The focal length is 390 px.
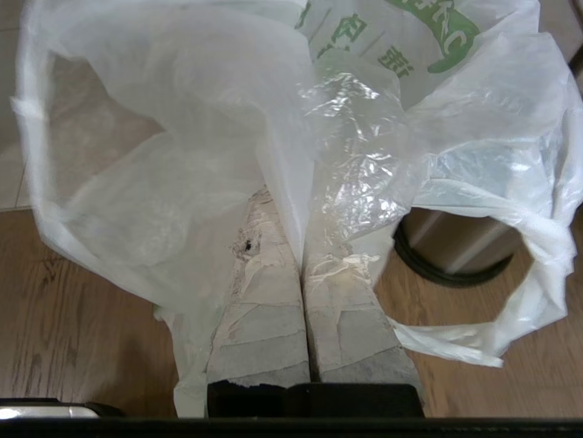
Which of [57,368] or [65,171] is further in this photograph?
[65,171]

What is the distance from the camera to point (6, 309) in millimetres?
693

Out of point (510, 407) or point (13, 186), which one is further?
point (13, 186)

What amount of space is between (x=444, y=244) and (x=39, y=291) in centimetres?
74.5

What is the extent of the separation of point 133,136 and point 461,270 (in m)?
0.738

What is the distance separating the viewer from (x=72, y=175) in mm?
829

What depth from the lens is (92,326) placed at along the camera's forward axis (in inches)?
27.01

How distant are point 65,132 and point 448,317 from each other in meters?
0.915

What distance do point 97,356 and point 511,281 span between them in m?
0.763

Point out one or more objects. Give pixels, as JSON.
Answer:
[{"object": "trash bag", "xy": [207, 140]}]

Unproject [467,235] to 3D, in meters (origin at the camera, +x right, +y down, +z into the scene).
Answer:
(0.258, 0.025, 0.603)

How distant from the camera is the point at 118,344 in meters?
0.674

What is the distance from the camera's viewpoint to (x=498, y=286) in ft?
2.438

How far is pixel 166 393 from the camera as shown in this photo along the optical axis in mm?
639

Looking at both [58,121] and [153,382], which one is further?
[58,121]

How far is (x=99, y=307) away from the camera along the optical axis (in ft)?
2.305

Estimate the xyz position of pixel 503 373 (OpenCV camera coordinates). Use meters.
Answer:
(0.348, 0.255, 0.673)

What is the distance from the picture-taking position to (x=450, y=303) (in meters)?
0.726
